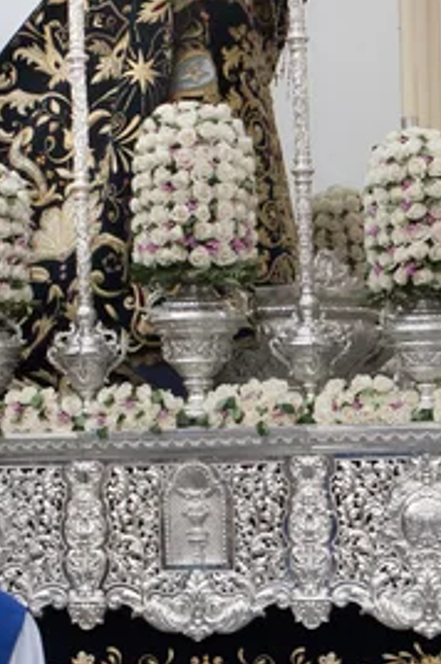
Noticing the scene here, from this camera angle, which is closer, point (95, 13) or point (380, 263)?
point (380, 263)

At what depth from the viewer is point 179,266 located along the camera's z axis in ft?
36.6

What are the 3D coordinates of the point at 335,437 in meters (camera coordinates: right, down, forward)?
(0.30, 0.28, 10.76)

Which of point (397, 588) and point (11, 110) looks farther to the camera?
point (11, 110)

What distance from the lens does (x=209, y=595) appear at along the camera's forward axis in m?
10.9

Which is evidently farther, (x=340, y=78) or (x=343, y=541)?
(x=340, y=78)

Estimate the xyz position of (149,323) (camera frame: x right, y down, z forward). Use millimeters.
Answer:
(-206, -25, 11886)

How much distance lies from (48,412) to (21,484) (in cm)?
22

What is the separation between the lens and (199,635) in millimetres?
10901

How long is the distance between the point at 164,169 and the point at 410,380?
2.95 ft

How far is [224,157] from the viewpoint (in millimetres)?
11278

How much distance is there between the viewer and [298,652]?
10.9 m

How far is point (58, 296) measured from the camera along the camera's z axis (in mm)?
12531

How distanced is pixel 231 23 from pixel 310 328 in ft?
7.79

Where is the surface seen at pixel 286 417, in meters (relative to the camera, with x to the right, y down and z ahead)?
(0.18, 0.23, 10.89)

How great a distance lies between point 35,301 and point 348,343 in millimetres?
1201

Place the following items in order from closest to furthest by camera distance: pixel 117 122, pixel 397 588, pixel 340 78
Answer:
pixel 397 588 → pixel 117 122 → pixel 340 78

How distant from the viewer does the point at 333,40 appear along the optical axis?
22518mm

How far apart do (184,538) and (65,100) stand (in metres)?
2.54

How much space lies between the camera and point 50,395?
449 inches

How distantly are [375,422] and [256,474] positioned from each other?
371mm

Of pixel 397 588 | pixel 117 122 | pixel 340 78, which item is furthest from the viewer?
pixel 340 78

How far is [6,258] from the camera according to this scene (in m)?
11.6
